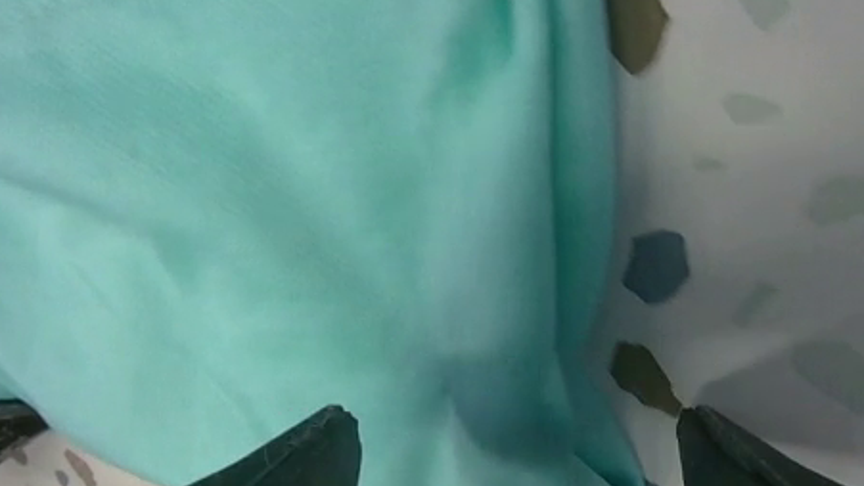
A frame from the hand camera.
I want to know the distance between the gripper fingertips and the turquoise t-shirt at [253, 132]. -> 3.0 in
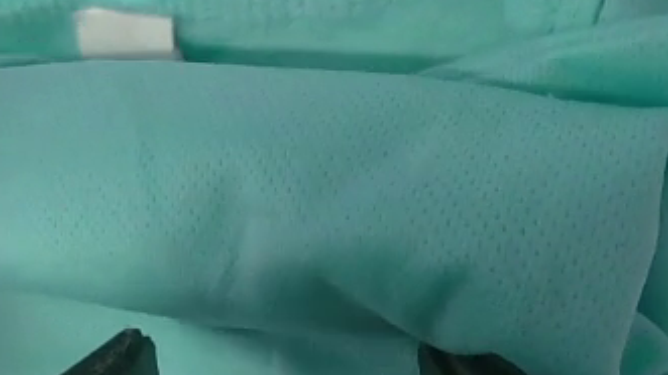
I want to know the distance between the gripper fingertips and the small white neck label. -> 3.1 in
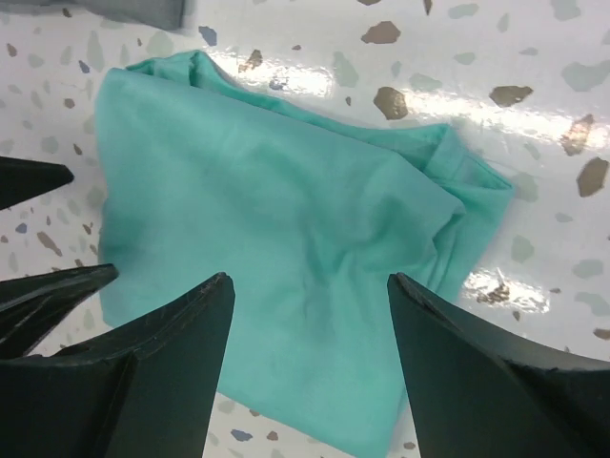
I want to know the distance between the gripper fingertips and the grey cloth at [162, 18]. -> 7.7 in
